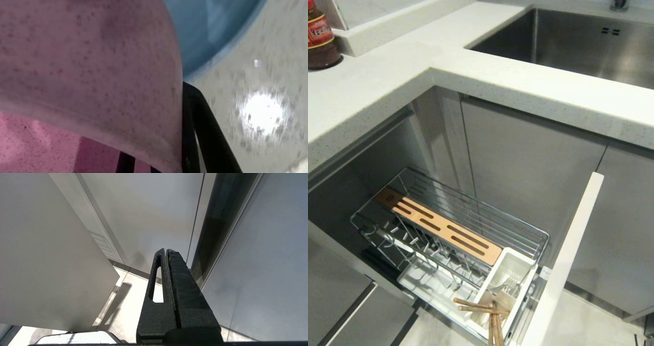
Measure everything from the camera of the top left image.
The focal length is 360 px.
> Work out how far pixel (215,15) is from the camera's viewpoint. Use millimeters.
192
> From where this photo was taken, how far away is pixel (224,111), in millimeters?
202
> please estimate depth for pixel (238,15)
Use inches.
7.3
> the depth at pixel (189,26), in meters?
0.198
